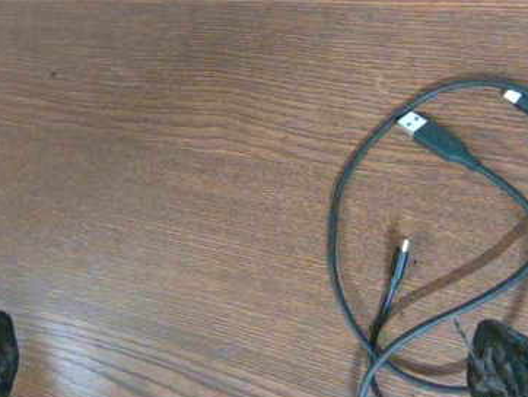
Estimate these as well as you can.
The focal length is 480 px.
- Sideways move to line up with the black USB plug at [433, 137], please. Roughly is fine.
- Right by 11 cm.
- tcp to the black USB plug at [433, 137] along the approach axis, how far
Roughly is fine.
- Approx. 18 cm.
